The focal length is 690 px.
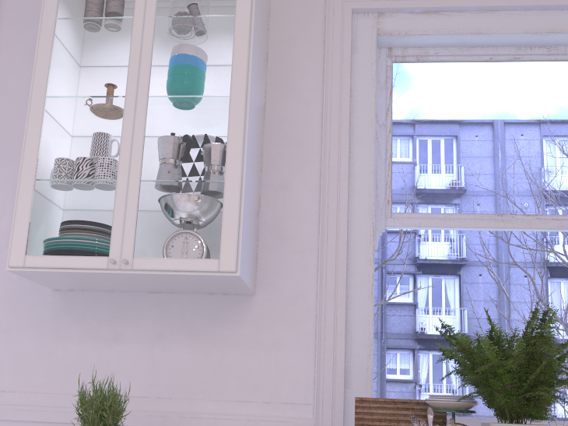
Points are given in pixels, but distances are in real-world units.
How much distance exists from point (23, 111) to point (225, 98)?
1047 millimetres

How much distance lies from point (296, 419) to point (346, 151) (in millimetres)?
1070

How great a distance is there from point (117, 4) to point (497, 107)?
5.26 ft

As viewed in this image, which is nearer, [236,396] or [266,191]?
[236,396]

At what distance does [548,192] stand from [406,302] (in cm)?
321

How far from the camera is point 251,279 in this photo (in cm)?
259

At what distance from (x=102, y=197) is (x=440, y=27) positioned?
158cm

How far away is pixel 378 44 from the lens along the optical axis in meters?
3.04

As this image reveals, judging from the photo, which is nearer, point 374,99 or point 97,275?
point 97,275

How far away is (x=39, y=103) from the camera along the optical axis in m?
2.55

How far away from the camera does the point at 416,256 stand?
6033mm

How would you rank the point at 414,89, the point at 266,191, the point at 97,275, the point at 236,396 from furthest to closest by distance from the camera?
the point at 414,89
the point at 266,191
the point at 236,396
the point at 97,275

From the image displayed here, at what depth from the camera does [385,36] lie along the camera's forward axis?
117 inches

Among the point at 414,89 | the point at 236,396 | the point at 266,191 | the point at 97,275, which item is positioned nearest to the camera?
the point at 97,275

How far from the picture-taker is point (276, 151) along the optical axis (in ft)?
9.30

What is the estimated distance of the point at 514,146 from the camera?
2900mm

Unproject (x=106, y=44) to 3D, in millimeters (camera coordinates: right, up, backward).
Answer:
(-659, 625, -2589)

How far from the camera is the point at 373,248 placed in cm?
272

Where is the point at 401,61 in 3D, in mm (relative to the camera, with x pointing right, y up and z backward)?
(512, 658, -3054)

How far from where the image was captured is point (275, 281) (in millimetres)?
2683

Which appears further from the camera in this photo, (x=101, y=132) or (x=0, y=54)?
(x=0, y=54)

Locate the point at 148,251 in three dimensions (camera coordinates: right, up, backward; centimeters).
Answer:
(-46, -13, -235)

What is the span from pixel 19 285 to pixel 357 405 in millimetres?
1459
